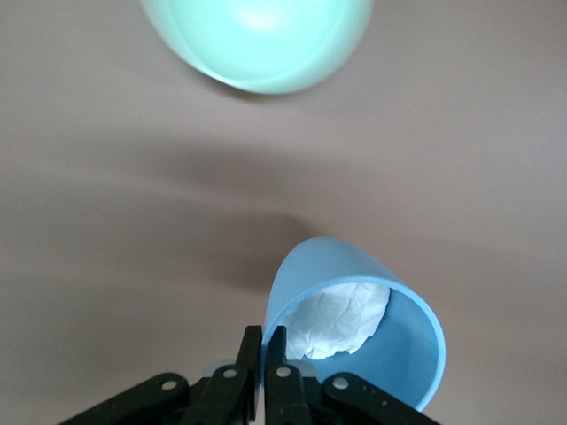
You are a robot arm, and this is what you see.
(1) Guess how far the spot at pixel (345, 220) is from the lens. Use cm. Round it. Just the number.
Solution: 33
(2) Estimate how far from the lens the spot at pixel (3, 115) is. Use cm. Round it. Just the number.
Solution: 27
(3) Tell me how far into the scene the spot at pixel (81, 128) sits, measured from the camera. Use cm. Round it. Just the number.
Solution: 28
(4) What distance separates the spot at pixel (431, 132) from the camera? Use cm. Round it. Just the number.
Solution: 31
